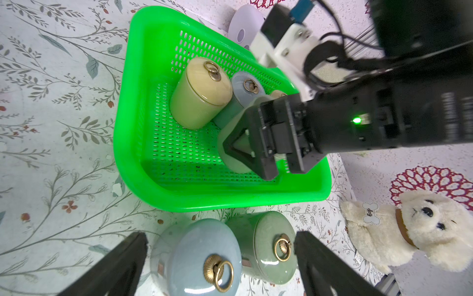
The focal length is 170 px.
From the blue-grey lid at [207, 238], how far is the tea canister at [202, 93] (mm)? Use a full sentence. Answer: The tea canister at [202, 93] lies at a distance from the blue-grey lid at [207, 238] of about 167 mm.
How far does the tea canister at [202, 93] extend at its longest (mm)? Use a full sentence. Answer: The overall length of the tea canister at [202, 93] works out to 108 mm.
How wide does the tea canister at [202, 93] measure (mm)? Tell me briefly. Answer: For the tea canister at [202, 93], the width is 77 mm.
